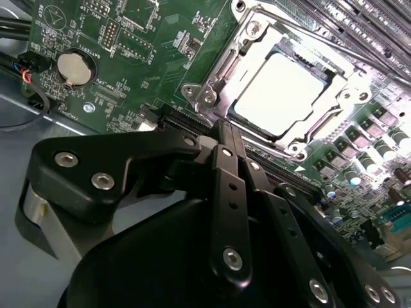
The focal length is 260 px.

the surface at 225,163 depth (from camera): 11.2 centimeters
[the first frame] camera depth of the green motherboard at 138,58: 15.3 centimeters
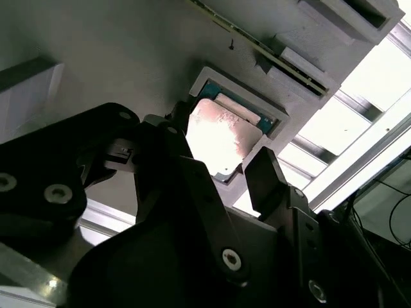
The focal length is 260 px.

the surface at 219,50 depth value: 13.7 centimeters
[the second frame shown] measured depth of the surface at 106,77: 14.5 centimeters
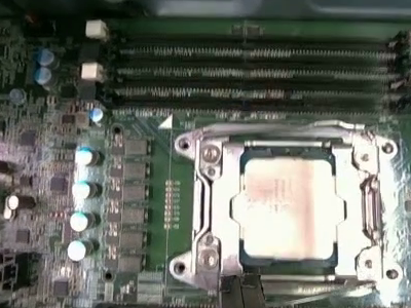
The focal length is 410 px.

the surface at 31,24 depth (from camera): 19.3 centimeters
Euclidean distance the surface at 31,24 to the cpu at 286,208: 14.8 centimeters
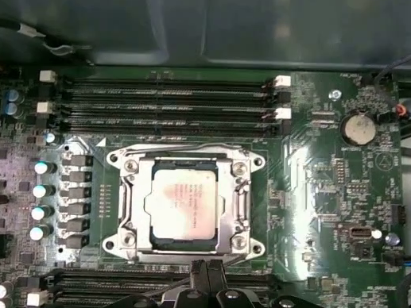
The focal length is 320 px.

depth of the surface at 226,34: 17.0 centimeters
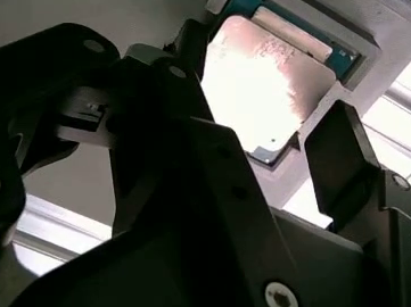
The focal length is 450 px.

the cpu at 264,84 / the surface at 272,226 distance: 7.6 centimeters
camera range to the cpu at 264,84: 14.7 centimeters
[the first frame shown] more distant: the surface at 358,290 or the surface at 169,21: the surface at 169,21
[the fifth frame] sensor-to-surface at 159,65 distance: 11.5 centimeters
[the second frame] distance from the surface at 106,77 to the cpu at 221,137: 7.5 centimeters
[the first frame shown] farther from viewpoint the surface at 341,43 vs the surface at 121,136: the surface at 341,43
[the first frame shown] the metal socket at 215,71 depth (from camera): 15.0 centimeters
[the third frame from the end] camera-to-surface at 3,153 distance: 19.6 centimeters
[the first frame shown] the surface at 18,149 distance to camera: 15.2 centimeters
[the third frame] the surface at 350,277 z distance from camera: 17.8 centimeters
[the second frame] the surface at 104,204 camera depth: 20.0 centimeters
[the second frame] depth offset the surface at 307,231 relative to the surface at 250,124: -5.3 centimeters
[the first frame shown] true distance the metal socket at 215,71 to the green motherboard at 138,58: 4.7 centimeters
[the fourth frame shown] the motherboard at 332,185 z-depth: 21.2 centimeters
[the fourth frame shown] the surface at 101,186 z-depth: 20.3 centimeters
